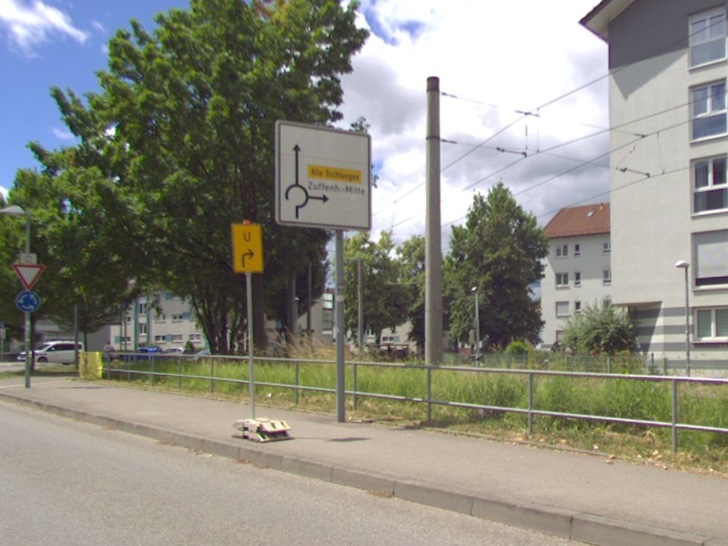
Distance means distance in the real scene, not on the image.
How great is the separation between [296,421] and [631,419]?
5192 millimetres

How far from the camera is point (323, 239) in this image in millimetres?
29637

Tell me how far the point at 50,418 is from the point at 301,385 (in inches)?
189

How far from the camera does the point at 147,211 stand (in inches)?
897

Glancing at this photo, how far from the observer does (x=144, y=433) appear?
1145cm

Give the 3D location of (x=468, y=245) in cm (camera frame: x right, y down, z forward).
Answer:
(842, -220, 5876)

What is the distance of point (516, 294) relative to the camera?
51104mm

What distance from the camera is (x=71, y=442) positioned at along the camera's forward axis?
1135 centimetres

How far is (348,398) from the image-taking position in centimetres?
1382

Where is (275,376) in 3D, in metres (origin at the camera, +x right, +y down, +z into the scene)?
(-1.93, 2.23, 16.57)

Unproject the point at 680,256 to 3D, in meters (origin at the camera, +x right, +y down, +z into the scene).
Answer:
(11.87, -0.66, 26.48)

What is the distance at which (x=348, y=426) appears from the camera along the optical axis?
428 inches

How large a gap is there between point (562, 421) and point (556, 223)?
6590cm

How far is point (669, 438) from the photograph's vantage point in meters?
8.27

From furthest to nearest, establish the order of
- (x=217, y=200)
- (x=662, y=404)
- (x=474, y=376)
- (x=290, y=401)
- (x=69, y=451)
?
(x=217, y=200)
(x=290, y=401)
(x=474, y=376)
(x=69, y=451)
(x=662, y=404)

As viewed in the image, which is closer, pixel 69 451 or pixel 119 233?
pixel 69 451

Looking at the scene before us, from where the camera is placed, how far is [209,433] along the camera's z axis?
10.3 m

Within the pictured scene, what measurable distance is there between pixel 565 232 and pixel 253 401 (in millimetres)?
59056

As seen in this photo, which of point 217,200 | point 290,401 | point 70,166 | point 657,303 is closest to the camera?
point 290,401

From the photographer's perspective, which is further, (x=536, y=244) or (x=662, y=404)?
(x=536, y=244)

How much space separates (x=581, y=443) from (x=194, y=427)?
598 cm

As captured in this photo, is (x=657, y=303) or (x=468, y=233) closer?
(x=657, y=303)

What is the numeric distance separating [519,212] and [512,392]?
174 ft
